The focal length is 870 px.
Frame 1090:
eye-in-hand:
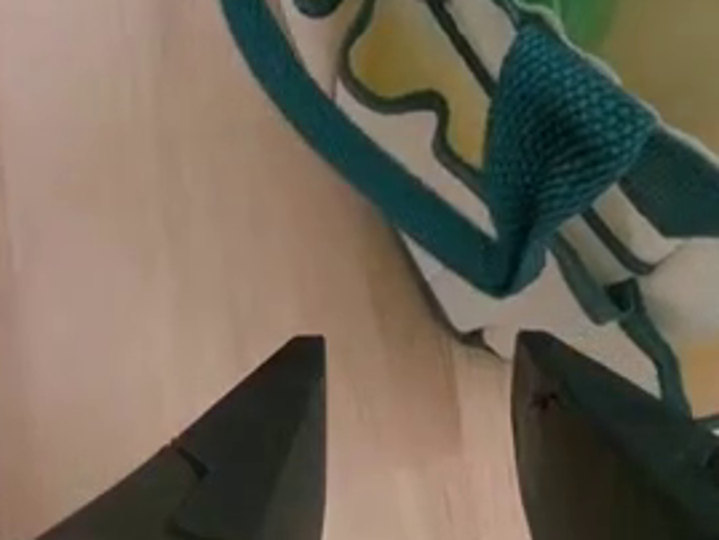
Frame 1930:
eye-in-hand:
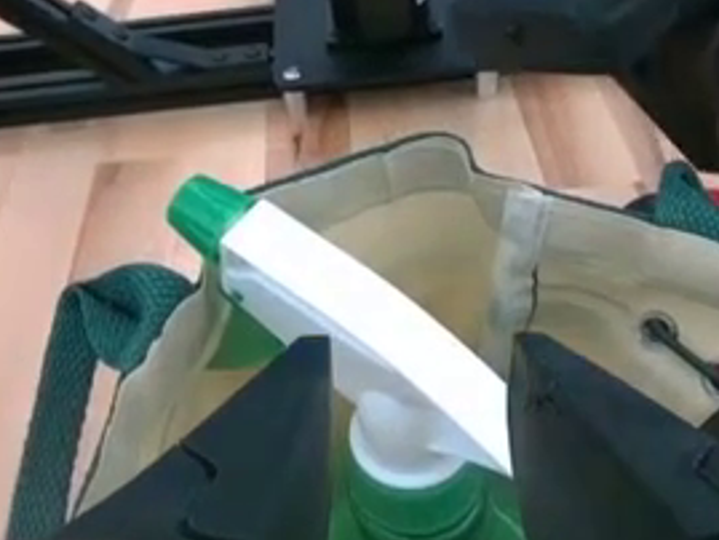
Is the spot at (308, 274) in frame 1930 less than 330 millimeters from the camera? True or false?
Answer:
True
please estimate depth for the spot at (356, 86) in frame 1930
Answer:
466 millimeters
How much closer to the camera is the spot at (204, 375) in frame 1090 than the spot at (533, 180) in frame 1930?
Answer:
173 millimeters
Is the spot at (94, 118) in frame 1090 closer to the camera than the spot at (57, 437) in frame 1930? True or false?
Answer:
False
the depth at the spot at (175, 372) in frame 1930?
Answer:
187 millimeters
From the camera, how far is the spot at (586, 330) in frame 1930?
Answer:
221 millimeters
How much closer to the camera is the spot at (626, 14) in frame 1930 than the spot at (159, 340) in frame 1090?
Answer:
46 millimeters
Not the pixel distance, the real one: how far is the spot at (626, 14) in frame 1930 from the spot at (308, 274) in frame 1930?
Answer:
100 millimeters
